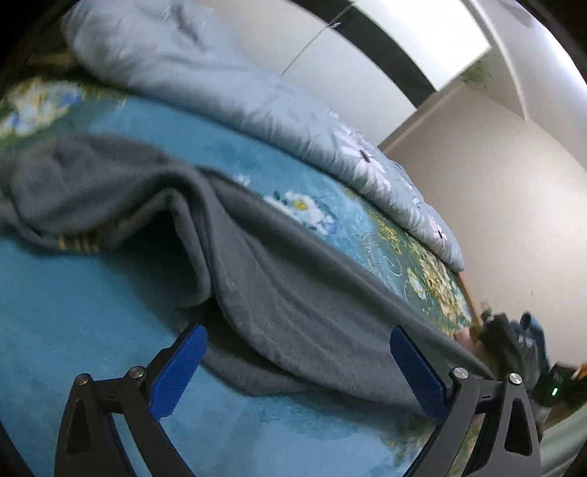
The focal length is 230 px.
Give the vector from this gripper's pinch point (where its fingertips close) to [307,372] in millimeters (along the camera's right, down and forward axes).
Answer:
(9, 58, 35)

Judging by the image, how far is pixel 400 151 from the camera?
292.2 centimetres

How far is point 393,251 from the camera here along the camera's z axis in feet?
1.681

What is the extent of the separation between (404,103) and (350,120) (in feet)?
1.662

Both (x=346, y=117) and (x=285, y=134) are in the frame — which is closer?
(x=285, y=134)

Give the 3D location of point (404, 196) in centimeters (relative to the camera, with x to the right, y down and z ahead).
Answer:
(35.3, -19.9, 65.7)

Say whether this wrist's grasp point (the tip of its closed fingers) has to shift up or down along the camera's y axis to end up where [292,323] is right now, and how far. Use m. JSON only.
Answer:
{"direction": "down", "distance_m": 0.022}

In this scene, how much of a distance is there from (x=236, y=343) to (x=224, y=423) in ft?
0.215

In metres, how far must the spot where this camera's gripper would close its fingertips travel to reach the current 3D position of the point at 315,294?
0.090

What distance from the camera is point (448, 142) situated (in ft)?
7.202

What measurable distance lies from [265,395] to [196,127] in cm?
38.5

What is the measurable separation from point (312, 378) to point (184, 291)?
125 millimetres

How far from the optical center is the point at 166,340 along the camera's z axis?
5.39 inches

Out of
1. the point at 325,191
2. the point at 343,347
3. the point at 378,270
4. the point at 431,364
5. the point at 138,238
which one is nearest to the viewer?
the point at 431,364

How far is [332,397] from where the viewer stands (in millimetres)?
188

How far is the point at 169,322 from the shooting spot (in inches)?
5.73

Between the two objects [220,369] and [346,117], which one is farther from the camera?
[346,117]

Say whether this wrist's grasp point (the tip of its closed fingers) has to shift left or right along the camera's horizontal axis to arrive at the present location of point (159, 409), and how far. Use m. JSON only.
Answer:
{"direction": "left", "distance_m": 0.048}

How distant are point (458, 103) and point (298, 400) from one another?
3851 mm

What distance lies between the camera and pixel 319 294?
0.221 metres

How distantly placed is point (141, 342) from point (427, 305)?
558mm

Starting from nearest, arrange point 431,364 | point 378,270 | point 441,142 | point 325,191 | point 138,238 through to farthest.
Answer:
1. point 431,364
2. point 138,238
3. point 378,270
4. point 325,191
5. point 441,142

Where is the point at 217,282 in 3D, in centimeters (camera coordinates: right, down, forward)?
(-5.3, 1.7, 14.5)

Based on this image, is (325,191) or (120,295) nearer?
(120,295)

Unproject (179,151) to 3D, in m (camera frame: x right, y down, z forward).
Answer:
(-0.160, -0.145, 0.253)

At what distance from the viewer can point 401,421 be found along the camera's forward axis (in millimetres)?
216

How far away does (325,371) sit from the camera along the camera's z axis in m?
0.174
